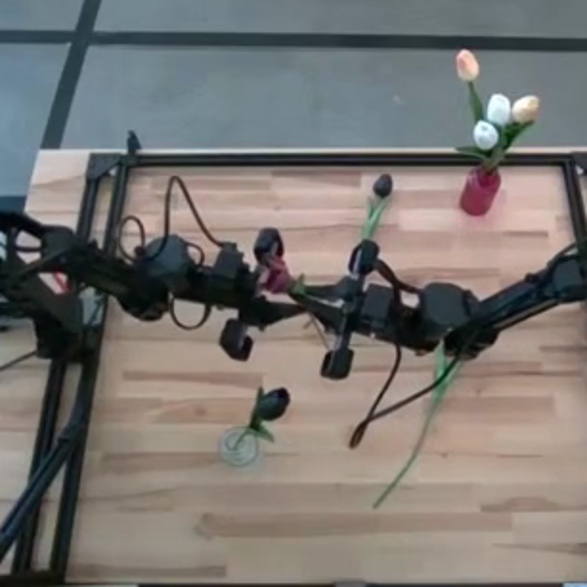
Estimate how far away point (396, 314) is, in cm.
80.7
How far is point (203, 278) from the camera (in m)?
0.859
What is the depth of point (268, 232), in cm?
87.6
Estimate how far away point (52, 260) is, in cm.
71.5
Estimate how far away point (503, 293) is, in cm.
78.3
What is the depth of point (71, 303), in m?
0.911
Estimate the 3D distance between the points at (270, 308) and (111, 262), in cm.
21.8
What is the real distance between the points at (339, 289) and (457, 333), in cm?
16.7
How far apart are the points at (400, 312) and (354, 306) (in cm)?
6.2
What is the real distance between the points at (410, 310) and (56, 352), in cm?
55.3
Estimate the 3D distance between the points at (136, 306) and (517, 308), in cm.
51.7
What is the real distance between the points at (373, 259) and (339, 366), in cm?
15.0
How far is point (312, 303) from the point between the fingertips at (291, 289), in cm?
3.4
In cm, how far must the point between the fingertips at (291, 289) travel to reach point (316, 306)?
4.1
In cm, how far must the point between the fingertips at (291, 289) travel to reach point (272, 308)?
4.6
